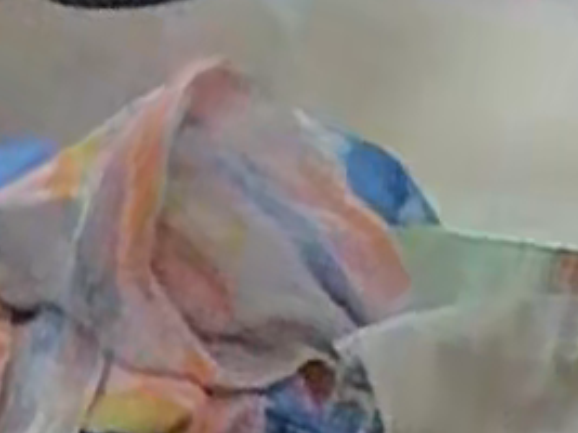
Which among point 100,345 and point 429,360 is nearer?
point 429,360

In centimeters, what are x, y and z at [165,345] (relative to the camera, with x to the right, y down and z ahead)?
(-8.4, 8.8, 100.2)

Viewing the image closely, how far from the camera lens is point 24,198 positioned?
1090 mm

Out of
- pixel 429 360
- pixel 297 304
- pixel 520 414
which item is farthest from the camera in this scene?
pixel 297 304

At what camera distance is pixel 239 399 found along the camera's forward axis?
0.957 meters

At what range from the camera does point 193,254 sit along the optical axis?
101.7 cm

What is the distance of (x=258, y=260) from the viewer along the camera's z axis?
1.007 meters

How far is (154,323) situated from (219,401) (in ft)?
0.266

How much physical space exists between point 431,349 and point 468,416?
69 mm

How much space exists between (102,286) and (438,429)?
1.065ft

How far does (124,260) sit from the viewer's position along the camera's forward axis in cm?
102.7

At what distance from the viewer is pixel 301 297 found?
99.8 centimetres

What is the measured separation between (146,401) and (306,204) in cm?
17.3

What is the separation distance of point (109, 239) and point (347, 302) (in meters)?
0.176

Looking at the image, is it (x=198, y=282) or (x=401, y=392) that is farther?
(x=198, y=282)

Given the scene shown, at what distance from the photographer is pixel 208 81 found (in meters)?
1.138

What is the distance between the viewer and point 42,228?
107.1cm

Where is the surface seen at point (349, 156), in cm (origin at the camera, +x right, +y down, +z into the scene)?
(5.2, -5.1, 125.3)

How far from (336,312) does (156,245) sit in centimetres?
13.4

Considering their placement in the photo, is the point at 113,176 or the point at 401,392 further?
the point at 113,176

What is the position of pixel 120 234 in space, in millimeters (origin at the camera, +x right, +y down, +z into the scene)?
(-119, 13, 1034)

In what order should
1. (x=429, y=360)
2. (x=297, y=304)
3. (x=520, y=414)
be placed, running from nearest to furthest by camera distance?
(x=520, y=414)
(x=429, y=360)
(x=297, y=304)

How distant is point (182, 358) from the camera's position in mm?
986
